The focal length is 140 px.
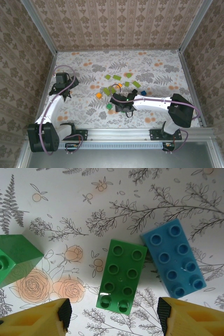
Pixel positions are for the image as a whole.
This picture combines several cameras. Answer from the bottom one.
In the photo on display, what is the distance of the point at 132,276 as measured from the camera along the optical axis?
115 mm

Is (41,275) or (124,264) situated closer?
(124,264)

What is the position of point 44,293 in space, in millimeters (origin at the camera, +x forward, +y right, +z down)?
(145, -74, 45)

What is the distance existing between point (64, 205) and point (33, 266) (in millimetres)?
70

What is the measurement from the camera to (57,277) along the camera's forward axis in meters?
0.142

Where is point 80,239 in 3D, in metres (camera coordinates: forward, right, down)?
(0.135, -0.033, -0.013)

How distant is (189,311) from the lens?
0.070 meters

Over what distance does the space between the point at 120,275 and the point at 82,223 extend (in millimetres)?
62

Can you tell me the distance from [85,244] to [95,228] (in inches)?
0.74

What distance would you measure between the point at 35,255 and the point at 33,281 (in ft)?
0.113

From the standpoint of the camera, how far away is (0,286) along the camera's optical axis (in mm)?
107

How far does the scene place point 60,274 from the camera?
141 mm

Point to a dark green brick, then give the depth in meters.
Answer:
(122, 275), 0.115 meters

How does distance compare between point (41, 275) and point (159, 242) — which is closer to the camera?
point (159, 242)

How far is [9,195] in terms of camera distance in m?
0.133

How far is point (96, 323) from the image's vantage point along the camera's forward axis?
5.75 inches

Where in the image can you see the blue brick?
[173,259]

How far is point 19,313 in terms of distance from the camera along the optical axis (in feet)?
0.230
